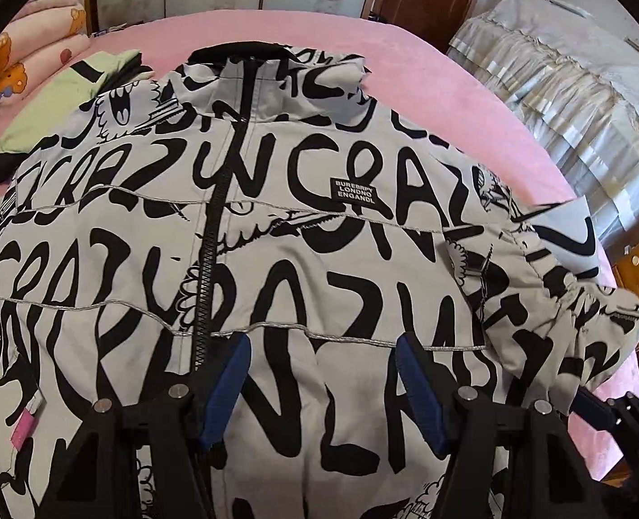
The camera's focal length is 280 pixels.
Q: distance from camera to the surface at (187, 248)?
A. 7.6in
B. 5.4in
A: A
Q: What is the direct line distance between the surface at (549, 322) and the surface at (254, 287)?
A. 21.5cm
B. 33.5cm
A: A
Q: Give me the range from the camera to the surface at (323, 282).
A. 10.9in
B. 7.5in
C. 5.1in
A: B
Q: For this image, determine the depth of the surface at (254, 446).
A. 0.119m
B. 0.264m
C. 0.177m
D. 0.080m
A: A
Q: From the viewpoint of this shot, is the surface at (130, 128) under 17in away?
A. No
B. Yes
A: B
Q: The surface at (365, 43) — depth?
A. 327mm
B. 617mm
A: B
